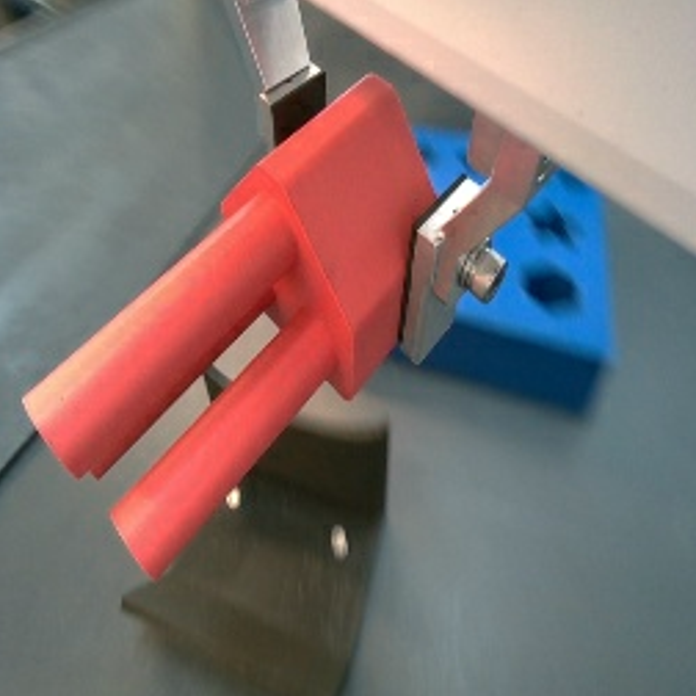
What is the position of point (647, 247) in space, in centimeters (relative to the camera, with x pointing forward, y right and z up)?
(44.1, 30.4, 7.7)

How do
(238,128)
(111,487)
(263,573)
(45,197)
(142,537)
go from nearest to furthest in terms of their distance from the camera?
(142,537)
(263,573)
(111,487)
(45,197)
(238,128)

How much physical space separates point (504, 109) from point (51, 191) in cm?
43.1

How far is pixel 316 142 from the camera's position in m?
0.108

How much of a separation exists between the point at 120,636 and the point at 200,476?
206mm

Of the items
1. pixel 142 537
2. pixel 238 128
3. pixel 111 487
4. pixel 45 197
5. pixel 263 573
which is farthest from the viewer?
pixel 238 128

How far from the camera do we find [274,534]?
0.900ft

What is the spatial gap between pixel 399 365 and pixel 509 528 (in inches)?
5.02

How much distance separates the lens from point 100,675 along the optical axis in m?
0.238

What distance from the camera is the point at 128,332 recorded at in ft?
0.300

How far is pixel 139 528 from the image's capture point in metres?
0.095

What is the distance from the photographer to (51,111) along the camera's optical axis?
0.399 meters

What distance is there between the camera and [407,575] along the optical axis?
0.265 meters

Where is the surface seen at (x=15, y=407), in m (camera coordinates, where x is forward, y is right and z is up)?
(0.320, -0.254, -0.034)

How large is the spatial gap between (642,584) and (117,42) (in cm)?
60.2

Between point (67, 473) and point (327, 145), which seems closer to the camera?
point (327, 145)

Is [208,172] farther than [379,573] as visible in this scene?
Yes

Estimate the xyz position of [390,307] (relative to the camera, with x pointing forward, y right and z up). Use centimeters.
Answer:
(12.1, 1.2, 0.8)

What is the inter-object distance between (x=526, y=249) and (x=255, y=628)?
29.4 cm

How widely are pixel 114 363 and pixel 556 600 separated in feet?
0.862

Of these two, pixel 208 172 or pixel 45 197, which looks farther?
pixel 208 172

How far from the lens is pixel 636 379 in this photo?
34.6 cm

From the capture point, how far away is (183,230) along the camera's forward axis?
0.459 meters
